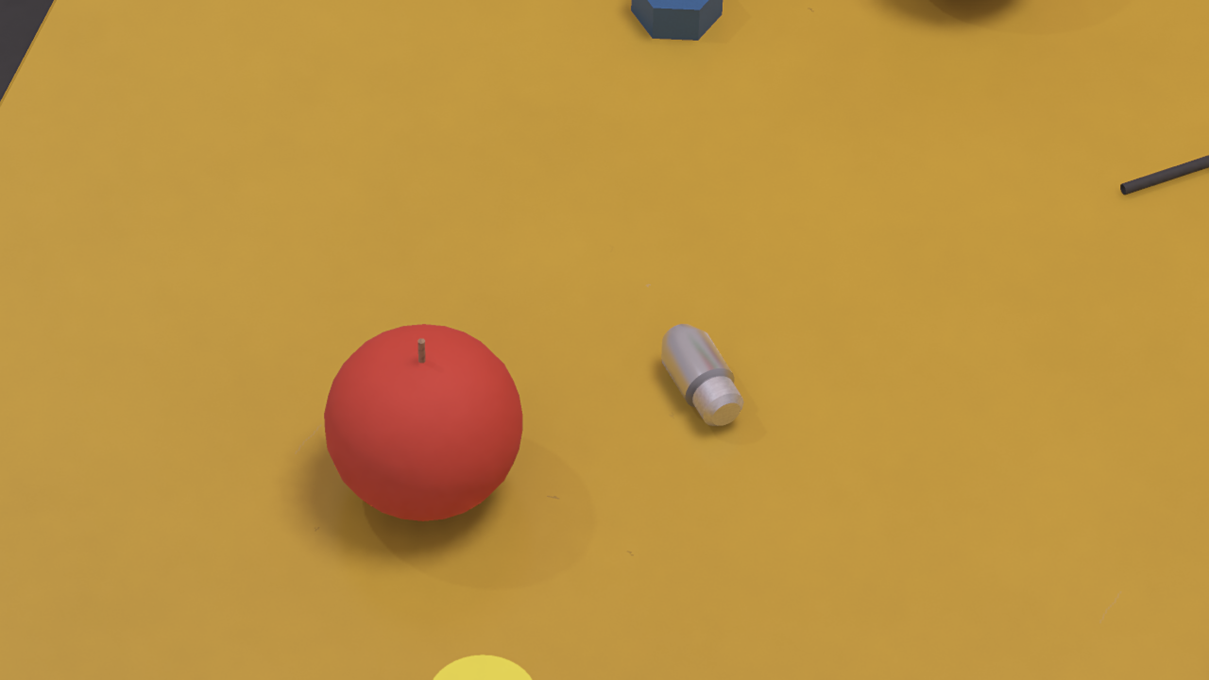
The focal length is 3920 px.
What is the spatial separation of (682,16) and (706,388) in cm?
20.4

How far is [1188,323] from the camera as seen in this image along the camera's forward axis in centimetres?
147.7

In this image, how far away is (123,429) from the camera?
1.432 meters

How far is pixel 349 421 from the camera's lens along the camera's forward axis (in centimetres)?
136.9

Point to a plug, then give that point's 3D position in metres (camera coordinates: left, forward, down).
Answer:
(701, 374), at (-0.035, 1.430, 0.013)

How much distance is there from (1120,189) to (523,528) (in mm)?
288

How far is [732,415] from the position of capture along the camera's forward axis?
56.33 inches

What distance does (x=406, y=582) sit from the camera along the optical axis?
1.386 meters

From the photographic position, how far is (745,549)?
4.589 ft

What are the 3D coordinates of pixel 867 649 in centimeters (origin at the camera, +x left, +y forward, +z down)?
(-9.2, 136.9, 10.8)

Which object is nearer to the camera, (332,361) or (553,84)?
(332,361)

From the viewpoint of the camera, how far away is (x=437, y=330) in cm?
138.6

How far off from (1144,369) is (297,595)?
0.329 meters

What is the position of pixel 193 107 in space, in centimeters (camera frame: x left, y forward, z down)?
(16.3, 154.8, -9.2)

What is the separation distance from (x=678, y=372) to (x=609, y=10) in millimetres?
212

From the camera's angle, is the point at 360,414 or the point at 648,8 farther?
the point at 648,8

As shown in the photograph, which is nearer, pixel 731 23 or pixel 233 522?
pixel 233 522

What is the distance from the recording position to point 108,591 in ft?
4.530
